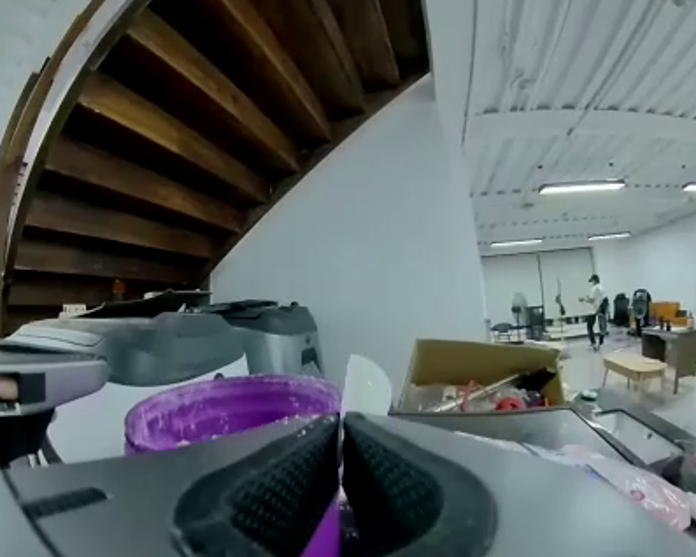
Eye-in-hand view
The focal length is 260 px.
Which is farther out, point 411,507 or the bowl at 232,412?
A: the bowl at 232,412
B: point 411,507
A: the bowl at 232,412

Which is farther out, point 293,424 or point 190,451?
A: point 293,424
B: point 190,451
A: point 293,424

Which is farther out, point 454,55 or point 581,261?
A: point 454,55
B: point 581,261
B: point 581,261

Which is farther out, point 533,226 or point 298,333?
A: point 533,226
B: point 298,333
A: point 533,226

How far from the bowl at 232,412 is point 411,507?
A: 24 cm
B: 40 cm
A: 24 cm

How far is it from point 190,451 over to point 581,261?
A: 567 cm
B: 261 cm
A: 567 cm

